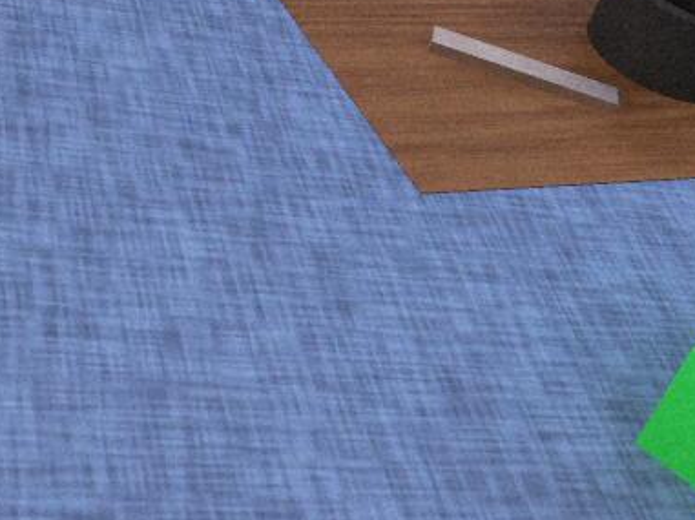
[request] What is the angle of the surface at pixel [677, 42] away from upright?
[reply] about 0 degrees
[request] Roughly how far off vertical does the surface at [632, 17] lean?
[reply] about 0 degrees
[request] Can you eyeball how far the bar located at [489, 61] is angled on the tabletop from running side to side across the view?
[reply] about 7 degrees
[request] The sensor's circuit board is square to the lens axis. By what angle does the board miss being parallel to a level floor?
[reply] about 54 degrees
